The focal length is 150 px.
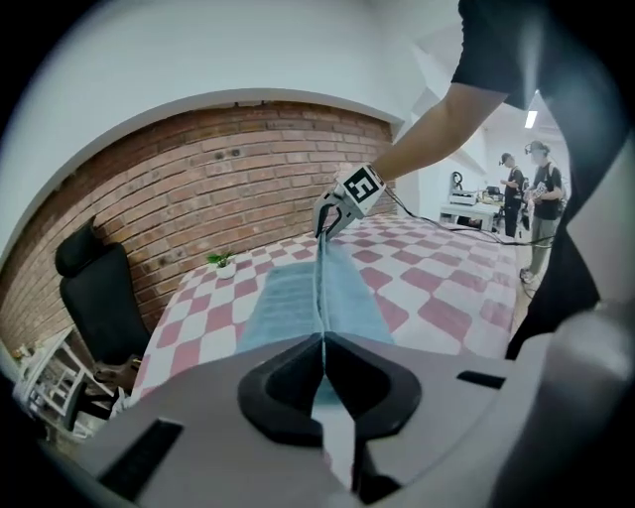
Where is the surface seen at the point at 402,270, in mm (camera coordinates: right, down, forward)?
(201, 33, 338)

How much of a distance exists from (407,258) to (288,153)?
2.254ft

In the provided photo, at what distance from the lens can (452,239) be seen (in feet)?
1.444

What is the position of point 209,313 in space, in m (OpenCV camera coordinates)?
(-0.256, 0.131, 0.291)

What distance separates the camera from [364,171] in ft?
0.811

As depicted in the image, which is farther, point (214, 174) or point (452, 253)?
point (214, 174)

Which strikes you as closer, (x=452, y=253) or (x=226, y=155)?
(x=452, y=253)

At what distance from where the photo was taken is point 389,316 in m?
0.225

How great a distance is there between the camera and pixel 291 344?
0.291 feet

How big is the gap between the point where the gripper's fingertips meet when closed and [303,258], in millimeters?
393

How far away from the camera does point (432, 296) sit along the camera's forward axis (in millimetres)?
239

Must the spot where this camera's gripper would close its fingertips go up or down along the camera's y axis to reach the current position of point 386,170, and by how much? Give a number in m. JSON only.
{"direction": "up", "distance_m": 0.240}

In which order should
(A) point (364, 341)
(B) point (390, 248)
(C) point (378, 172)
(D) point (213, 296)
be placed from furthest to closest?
1. (B) point (390, 248)
2. (D) point (213, 296)
3. (C) point (378, 172)
4. (A) point (364, 341)

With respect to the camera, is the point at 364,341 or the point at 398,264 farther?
the point at 398,264

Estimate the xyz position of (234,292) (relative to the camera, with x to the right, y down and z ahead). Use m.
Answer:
(-0.226, 0.094, 0.361)

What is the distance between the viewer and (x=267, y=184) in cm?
63.0

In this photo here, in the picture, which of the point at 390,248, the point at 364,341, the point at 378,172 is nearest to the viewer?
the point at 364,341

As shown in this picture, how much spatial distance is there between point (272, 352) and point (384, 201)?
45.80 inches

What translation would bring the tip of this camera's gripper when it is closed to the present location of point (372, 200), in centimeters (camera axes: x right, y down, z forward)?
(9.4, -16.3, 16.2)

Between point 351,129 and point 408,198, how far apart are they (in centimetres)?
63.6

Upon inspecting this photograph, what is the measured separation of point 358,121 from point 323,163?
415 millimetres

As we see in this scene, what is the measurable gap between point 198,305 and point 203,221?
0.400 m

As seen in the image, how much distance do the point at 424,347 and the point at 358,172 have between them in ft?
0.998

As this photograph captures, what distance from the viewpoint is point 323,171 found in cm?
74.1

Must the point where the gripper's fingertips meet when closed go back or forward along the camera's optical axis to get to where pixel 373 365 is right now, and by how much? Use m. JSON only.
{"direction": "back", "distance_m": 0.051}

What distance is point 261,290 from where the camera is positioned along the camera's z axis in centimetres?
35.4

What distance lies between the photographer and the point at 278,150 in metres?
0.603
